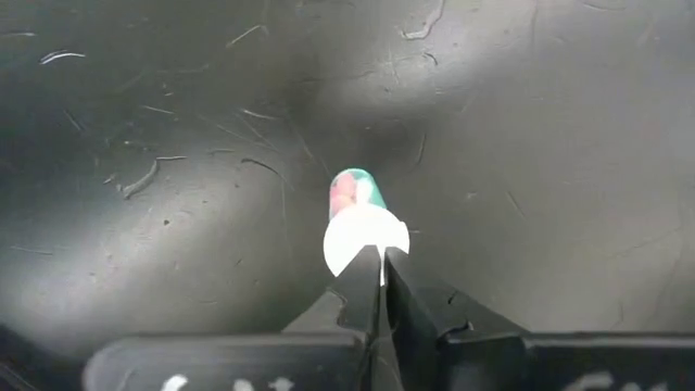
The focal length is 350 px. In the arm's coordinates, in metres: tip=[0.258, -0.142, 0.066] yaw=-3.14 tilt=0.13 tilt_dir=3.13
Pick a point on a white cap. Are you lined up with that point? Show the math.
White cap: pixel (350, 235)
Where the gripper would land: (353, 191)
Error right in the image ~ -0.010 m
Error up in the image ~ 0.007 m, after correcting for the viewing angle (in raw pixels, the point is below the landing spot)
Image right, in the arm's axes = (cos(yaw), sin(yaw)) = (cos(-3.14), sin(-3.14)) = (-1.000, -0.002)
Image up, in the arm's axes = (-sin(yaw), cos(yaw)) = (0.002, -1.000)
Move = error right * image right + error up * image up = -0.010 * (-1.000, -0.002) + 0.007 * (0.002, -1.000) = (0.010, -0.007) m
Goal = tip + move = (0.258, -0.142) + (0.010, -0.007) = (0.268, -0.149) m
Length of the move = sqrt(0.010**2 + (-0.007)**2) = 0.012 m
Lined up (within 0.02 m)? 0.012 < 0.02, so yes
